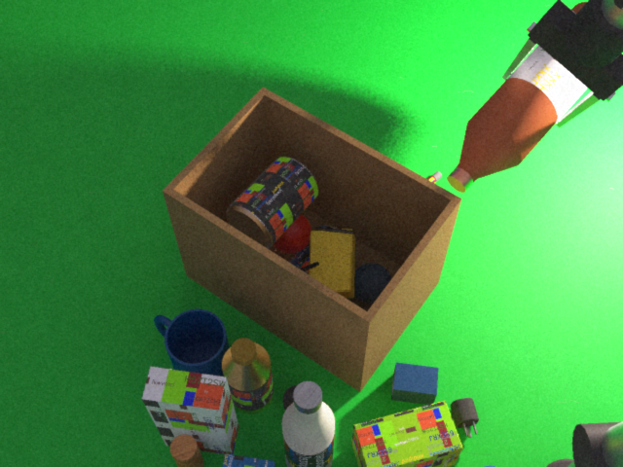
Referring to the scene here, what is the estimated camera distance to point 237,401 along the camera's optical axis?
1.053 metres

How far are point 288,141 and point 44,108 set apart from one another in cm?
46.6

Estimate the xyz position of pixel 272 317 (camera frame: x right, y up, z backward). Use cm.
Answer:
(-5.2, -11.1, -109.7)

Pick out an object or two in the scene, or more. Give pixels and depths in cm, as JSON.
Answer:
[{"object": "bottle", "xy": [516, 117], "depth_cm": 105.1}, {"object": "block", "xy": [415, 383], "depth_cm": 106.3}]

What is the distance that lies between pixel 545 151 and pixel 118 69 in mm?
712

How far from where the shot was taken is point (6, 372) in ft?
3.664

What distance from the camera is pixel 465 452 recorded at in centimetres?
105.9

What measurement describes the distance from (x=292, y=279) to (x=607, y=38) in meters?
0.426

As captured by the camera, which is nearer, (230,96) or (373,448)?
(373,448)

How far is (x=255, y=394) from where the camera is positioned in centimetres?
102.6

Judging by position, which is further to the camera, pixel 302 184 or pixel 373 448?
pixel 302 184

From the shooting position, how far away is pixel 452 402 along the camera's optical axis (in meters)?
1.072

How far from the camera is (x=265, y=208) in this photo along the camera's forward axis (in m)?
1.034

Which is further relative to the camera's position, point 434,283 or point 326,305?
point 434,283

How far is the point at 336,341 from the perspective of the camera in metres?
1.018

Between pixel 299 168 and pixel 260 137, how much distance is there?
0.097 metres

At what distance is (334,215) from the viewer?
3.953 feet

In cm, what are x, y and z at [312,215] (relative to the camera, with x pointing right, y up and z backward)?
(0.2, 2.7, -123.9)
